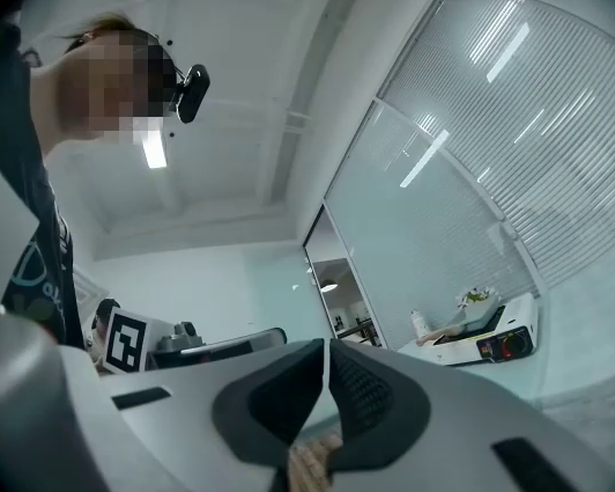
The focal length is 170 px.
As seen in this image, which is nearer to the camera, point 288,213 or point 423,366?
point 423,366

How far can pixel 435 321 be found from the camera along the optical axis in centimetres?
83.0

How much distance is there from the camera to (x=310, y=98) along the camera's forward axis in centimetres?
198.8

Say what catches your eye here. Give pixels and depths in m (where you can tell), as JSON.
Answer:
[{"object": "pan", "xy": [474, 321], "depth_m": 0.348}, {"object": "stove", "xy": [502, 336]}]

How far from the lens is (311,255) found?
2.644m

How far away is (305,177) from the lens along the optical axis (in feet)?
7.619

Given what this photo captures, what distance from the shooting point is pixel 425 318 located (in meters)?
0.888

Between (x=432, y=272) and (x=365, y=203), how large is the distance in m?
0.748

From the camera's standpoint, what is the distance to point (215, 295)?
6.619 ft

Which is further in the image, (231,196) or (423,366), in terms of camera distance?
(231,196)

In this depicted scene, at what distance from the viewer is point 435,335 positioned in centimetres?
36.9

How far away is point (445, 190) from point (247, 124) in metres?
2.410

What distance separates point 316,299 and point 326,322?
0.338m

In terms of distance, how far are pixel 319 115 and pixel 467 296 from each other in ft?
7.549

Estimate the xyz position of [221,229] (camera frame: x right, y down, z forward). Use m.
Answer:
(-1.388, -0.265, 2.692)

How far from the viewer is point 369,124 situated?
1.198 m

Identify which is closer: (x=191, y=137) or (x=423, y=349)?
(x=423, y=349)

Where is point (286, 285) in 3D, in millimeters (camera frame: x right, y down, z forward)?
(-290, 524, 2297)
